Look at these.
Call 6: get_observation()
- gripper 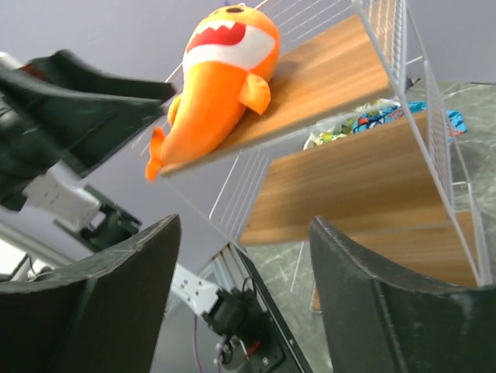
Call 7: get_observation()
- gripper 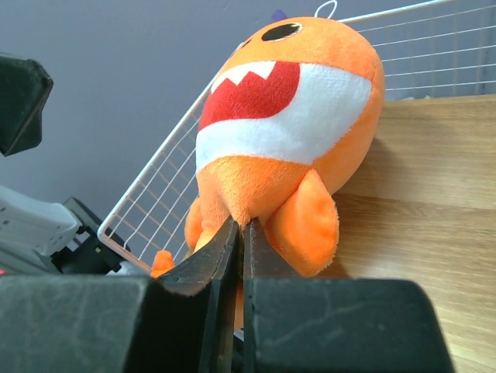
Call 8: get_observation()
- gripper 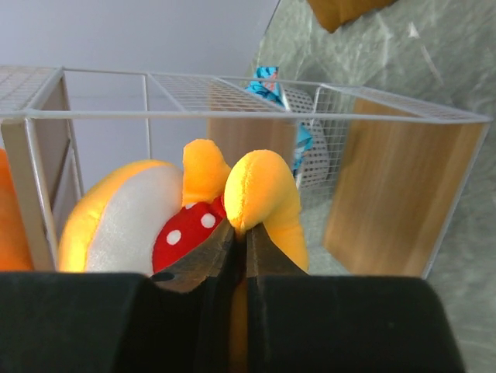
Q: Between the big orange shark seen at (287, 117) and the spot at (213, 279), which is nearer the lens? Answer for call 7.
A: spot at (213, 279)
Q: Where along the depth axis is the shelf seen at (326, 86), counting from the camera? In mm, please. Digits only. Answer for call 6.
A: 274
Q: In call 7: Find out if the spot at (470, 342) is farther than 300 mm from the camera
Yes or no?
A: no
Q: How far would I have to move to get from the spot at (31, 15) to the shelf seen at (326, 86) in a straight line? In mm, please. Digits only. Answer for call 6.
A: 633
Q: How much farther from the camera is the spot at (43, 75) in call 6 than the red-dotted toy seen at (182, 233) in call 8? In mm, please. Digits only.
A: 126
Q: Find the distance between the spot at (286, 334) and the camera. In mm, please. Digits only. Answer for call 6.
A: 610
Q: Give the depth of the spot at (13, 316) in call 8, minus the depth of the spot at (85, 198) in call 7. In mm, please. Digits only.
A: -660
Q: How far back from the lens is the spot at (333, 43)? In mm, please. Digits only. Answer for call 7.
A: 155
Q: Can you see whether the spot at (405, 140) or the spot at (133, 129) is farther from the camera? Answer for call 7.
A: spot at (133, 129)
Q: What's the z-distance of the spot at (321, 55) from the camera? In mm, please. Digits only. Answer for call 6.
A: 330
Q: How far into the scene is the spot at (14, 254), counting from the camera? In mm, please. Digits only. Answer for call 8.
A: 171
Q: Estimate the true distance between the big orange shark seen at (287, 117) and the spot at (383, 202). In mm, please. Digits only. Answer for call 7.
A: 84
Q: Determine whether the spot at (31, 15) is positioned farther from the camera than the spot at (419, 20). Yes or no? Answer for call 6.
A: no
